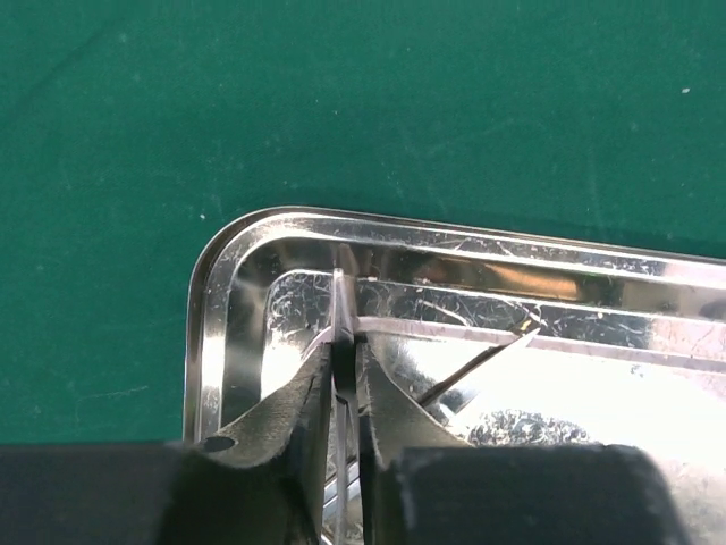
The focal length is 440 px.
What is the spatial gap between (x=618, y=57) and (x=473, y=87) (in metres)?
0.044

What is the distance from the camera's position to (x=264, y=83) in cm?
13.7

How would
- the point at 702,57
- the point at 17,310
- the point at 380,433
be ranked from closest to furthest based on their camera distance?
1. the point at 380,433
2. the point at 702,57
3. the point at 17,310

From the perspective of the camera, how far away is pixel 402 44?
133 millimetres

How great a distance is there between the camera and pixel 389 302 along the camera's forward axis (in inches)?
5.76

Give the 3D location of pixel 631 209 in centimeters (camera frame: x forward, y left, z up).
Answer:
(14.0, -8.3, 2.1)

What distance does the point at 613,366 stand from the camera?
0.488 feet

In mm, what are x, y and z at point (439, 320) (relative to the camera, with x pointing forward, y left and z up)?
(147, -23, -15)

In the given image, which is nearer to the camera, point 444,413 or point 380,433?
point 380,433

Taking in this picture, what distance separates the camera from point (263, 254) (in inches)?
5.71

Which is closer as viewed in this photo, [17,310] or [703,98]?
[703,98]

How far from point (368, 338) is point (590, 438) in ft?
0.283

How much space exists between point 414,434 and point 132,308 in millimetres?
119

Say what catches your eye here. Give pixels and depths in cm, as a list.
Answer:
- slim silver instrument [344,301]: 14.7 cm

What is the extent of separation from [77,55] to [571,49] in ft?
0.500

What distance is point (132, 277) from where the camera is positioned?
15.0 cm

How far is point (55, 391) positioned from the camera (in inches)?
6.25

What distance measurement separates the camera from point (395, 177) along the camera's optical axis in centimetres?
14.1
